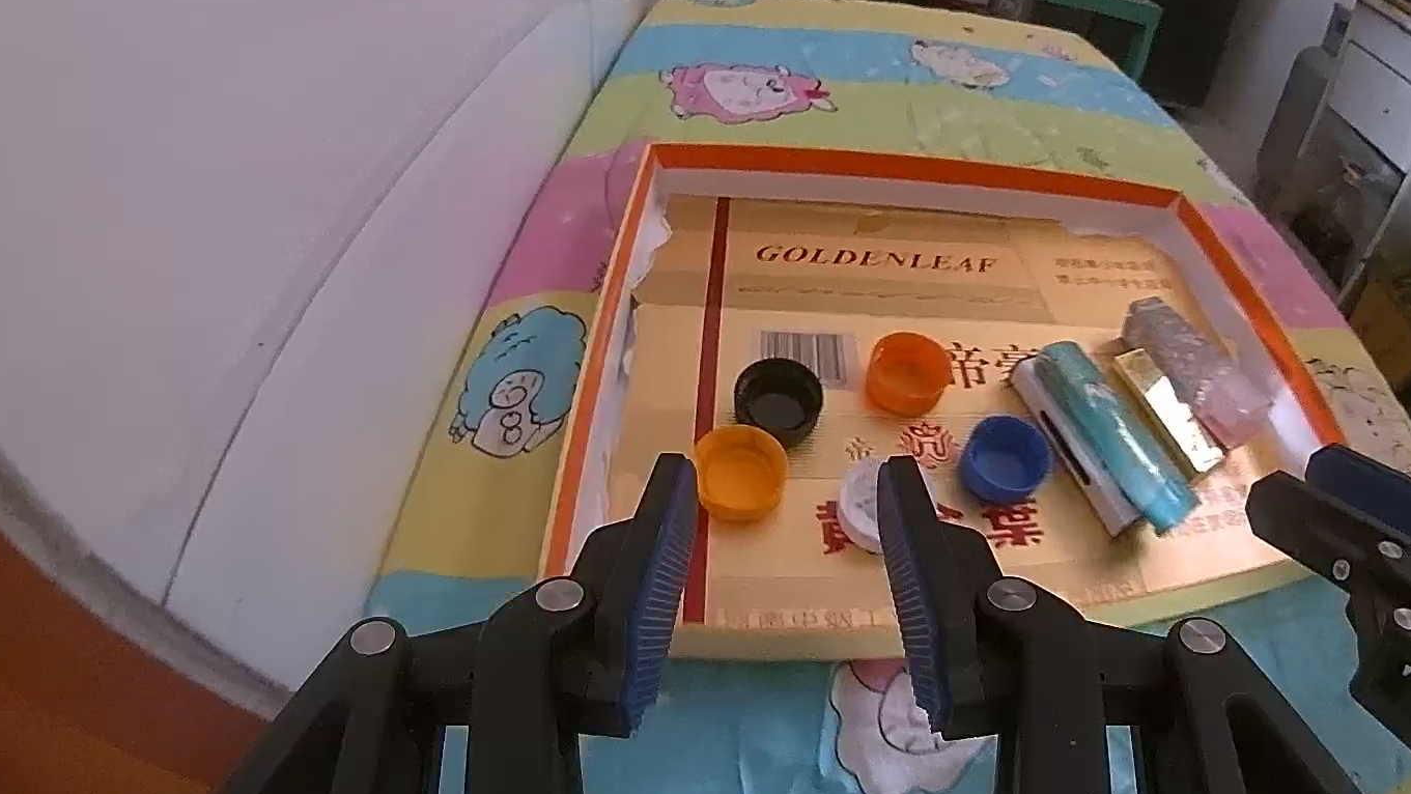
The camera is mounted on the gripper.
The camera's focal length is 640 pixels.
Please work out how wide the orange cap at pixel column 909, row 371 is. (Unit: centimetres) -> In reality, the orange cap at pixel column 909, row 371 is 3.1 cm wide.
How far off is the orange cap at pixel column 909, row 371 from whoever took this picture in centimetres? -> The range from the camera to the orange cap at pixel column 909, row 371 is 23.7 cm.
